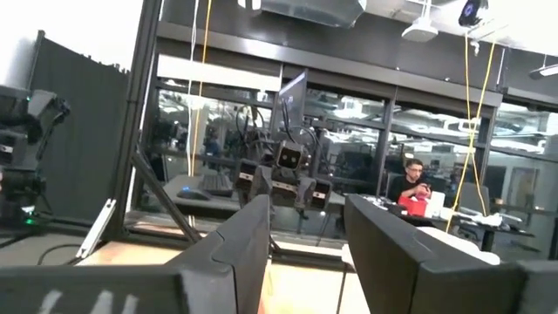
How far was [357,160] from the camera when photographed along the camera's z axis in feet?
12.13

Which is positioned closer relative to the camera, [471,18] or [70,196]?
[70,196]

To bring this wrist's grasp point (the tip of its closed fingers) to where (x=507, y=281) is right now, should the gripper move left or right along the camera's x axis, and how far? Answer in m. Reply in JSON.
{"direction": "right", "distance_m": 0.020}

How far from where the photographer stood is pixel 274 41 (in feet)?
11.33

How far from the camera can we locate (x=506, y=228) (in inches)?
106.69

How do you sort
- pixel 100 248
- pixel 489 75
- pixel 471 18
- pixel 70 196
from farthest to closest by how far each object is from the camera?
pixel 489 75 → pixel 471 18 → pixel 70 196 → pixel 100 248

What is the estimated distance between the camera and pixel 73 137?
2.56 m

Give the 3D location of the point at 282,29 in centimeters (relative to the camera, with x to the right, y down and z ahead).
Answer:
(-3.2, -157.6, 345.5)

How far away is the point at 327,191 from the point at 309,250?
15.07 inches

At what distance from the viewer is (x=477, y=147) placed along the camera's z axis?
3793 mm

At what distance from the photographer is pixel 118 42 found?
2955 millimetres

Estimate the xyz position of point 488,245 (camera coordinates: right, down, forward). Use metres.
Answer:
(2.061, 0.888, 2.824)

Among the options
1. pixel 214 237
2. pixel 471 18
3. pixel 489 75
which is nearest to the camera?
pixel 214 237

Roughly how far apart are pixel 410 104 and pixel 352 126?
2.719ft

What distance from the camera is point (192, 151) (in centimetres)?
351.3

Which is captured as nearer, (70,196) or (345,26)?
(70,196)

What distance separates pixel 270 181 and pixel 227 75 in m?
3.23

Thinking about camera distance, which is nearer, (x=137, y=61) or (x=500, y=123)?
(x=137, y=61)

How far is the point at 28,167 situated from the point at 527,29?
4693mm

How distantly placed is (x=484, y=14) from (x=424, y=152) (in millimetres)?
1661

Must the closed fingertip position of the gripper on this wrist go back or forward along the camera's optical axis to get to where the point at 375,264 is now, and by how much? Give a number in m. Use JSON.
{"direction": "back", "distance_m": 0.030}

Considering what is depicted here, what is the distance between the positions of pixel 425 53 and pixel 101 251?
4.05 m

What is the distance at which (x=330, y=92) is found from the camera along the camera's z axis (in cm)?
368.2

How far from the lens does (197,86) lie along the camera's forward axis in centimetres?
349.2

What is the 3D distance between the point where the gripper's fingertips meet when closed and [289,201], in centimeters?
44.1

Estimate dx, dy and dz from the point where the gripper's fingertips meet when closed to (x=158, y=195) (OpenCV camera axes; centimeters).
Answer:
(-34.1, 8.1, 62.6)

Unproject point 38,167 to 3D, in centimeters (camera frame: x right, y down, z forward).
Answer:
(-63.5, 2.4, 72.0)
